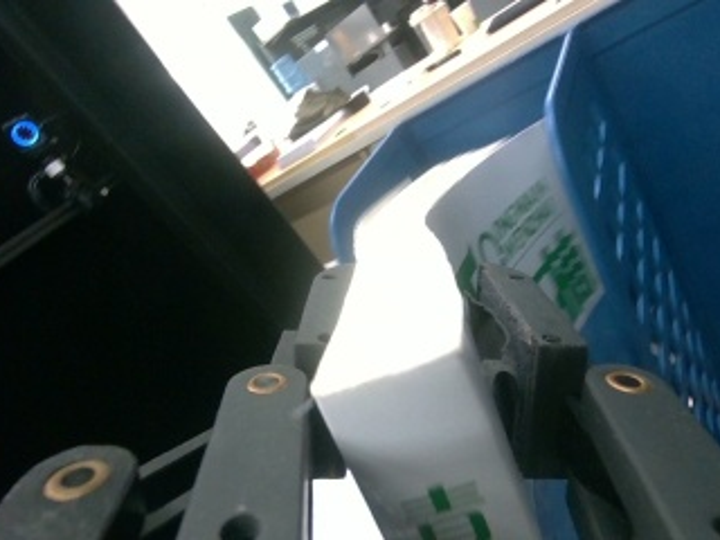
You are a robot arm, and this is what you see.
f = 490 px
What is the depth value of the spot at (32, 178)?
Approx. 1.25 meters
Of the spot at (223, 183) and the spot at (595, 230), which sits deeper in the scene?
The spot at (223, 183)
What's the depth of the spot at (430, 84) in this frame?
Approx. 1.36 meters
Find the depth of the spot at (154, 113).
Approx. 1.33 meters
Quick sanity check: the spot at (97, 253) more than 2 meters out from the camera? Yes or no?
No
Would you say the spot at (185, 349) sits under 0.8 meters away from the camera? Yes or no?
No
